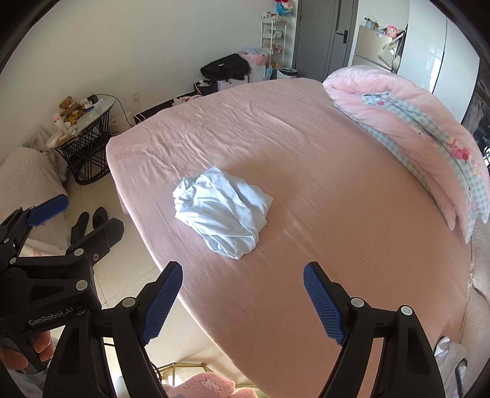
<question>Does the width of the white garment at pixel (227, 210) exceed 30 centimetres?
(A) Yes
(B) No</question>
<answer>B</answer>
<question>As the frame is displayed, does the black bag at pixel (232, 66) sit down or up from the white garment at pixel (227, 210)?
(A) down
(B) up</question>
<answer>B</answer>
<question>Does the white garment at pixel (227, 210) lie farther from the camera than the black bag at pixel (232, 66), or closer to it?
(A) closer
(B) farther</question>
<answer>A</answer>
